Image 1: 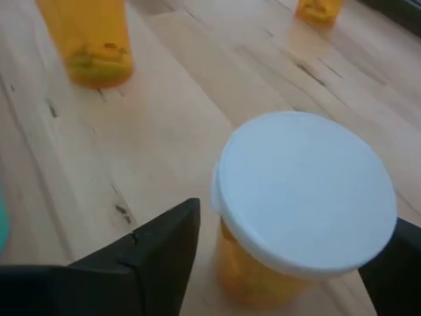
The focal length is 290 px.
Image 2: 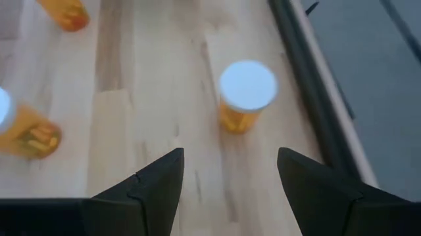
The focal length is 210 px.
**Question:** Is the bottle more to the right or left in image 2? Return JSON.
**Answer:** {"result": "left"}

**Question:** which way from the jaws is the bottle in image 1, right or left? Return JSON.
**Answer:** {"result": "left"}

